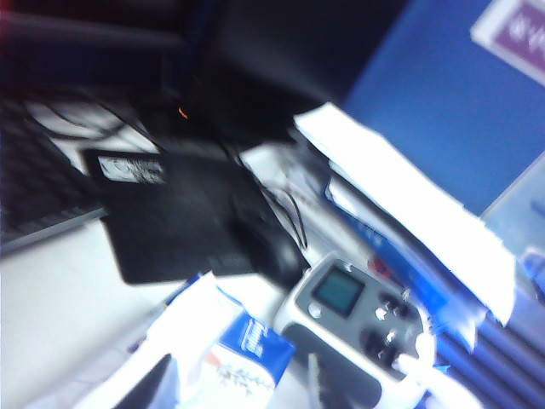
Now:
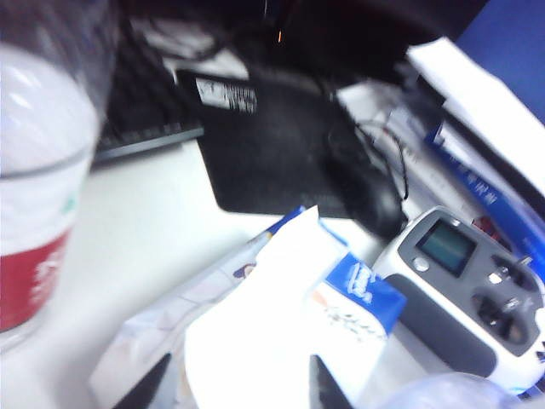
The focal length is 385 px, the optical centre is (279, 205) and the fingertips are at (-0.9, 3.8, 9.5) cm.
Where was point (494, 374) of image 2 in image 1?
[380, 402]
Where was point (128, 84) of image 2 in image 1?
[24, 177]
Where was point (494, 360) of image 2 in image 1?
[380, 389]
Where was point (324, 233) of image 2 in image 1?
[220, 295]
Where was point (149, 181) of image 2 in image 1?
[51, 266]
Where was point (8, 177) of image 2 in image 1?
out of view
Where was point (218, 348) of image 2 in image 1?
out of view
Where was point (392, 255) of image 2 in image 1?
[290, 304]
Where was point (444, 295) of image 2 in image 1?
[335, 336]
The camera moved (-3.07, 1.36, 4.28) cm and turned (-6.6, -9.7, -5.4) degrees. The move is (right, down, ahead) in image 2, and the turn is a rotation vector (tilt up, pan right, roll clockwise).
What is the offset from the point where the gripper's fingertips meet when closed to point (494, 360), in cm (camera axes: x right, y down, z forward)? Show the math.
Match in image 1: (380, 389)
Lens distortion: small
Without the rotation = (380, 389) rotated by (6.6, 9.7, 5.4) degrees = (430, 357)
Shift in x = 430 − 494 = -64 px
Pixels from centre = 430 − 279 = 151 px
Depth = (focal length × move right − pixels from centre × move ahead) / shift = (385 × (-3.07) − 151 × 4.28) / (-64) = (-1181.95 − 646.28) / (-64) = -1828.23 / (-64) = 28.6 cm
Right of the camera ≈ 15.8 cm
Down from the camera ≈ 11.4 cm
From the fingertips = (right, down, depth) − fingertips = (15.8, 11.4, 28.6) − (-0.9, 3.8, 9.5) = (16.7, 7.6, 19.1) cm
Would closing now pinch that exact spot? no
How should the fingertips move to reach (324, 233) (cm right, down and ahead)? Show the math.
Match in image 1: (220, 295)
Lens distortion: small
Without the rotation = (220, 295) rotated by (6.6, 9.7, 5.4) degrees = (280, 246)
Shift in x = 280 − 324 = -44 px
Pixels from centre = 280 − 279 = 1 px
Depth = (focal length × move right − pixels from centre × move ahead) / shift = (385 × (-3.07) − 1 × 4.28) / (-44) = (-1181.95 − 4.28) / (-44) = -1186.23 / (-44) = 27.0 cm
Right of the camera = (x − centre x) × depth / focal length = (324 − 279) × 27.0 / 385 = 3.2 cm
Down from the camera = (y − centre y) × depth / focal length = (233 − 205) × 27.0 / 385 = 2.0 cm
From the fingertips = (right, down, depth) − fingertips = (3.2, 2.0, 27.0) − (-0.9, 3.8, 9.5) = (4.1, -1.8, 17.5) cm
Would closing now pinch that exact spot? no
